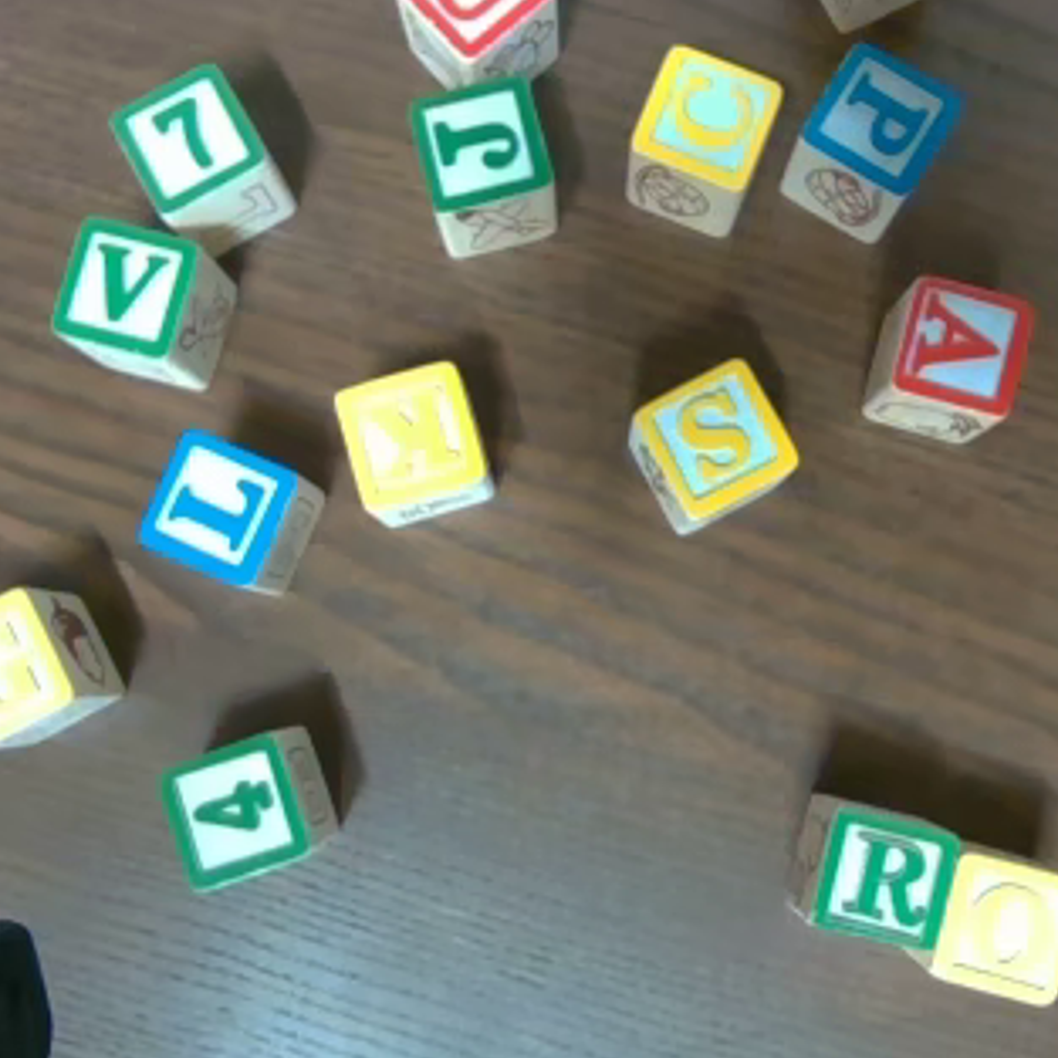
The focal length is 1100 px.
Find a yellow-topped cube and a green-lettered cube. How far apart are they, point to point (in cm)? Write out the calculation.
Yellow-topped cube: pixel (714, 451), depth ≈ 25.8 cm
Green-lettered cube: pixel (248, 799), depth ≈ 25.4 cm
Difference across the image ≈ 13.5 cm
Depth difference = 25.8 - 25.4 = 0.4 cm
Distance = √(difference across the image² + depth difference²) = √(13.5² + 0.4²) = 13.5 cm
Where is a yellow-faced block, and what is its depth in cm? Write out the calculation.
Location: (1015, 900)
Edges: (988, 993), (1025, 863)
Size in the image = √((1025 - 988)² + (993 - 863)²) = 135 px
Real size ≈ 3.1 cm
Depth = focal length × real size / size in the image = 1100 × 3.1 / 135 = 25.3 cm
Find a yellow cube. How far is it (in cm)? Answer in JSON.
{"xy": [15, 664], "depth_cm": 25.6}
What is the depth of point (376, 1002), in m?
0.280
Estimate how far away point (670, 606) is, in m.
0.286
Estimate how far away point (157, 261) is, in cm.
26.2
